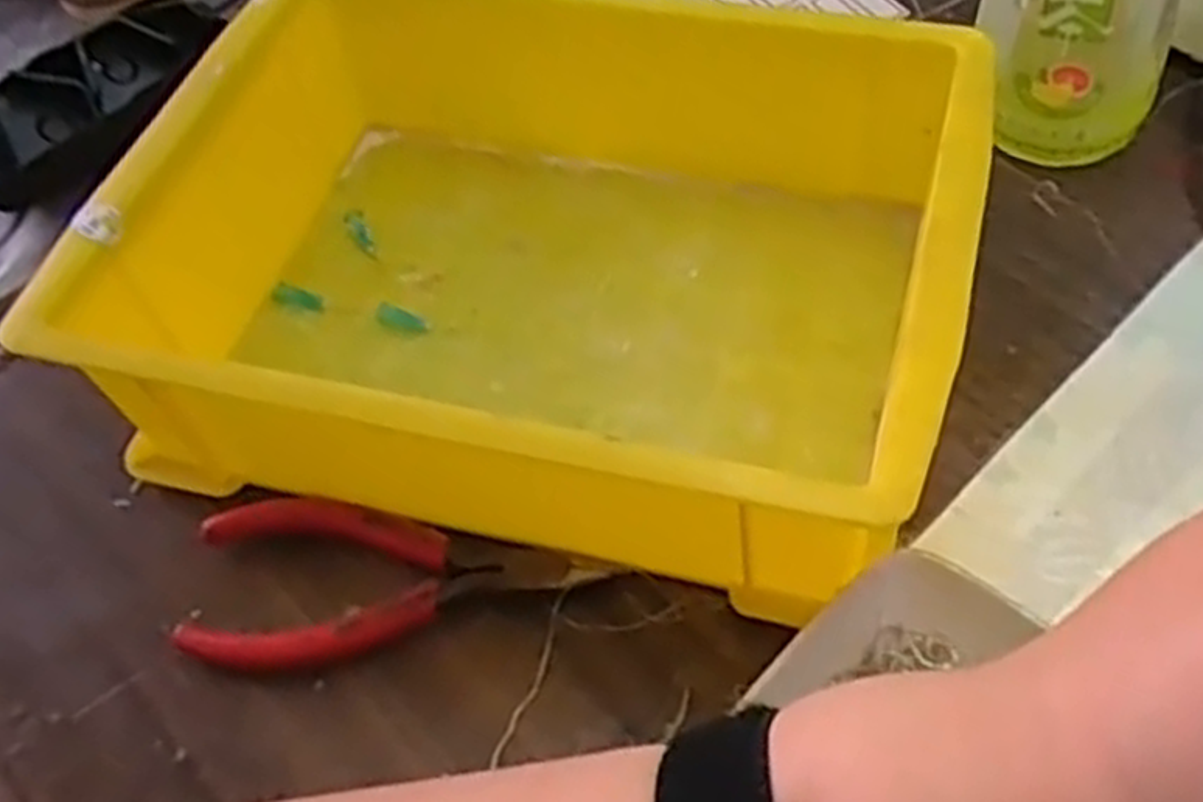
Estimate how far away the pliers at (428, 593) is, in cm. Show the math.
Edge pixels: (173, 640), (622, 570)
True span parallel to the image plane ~ 12.8 cm
Apparent span = sqrt((622 - 173)**2 + (640 - 570)**2) = 454 px
Focal length ~ 1190 px
Distance from the camera = focal length * true span / apparent span = 1190 * 12.8 / 454 = 33.6 cm
